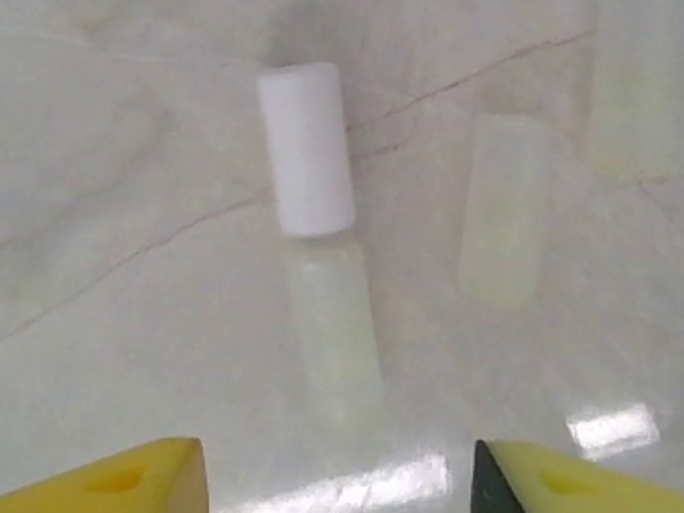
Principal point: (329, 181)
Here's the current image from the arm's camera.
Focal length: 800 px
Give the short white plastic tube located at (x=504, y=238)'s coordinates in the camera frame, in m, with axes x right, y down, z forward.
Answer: [0.036, 0.012, 0.163]
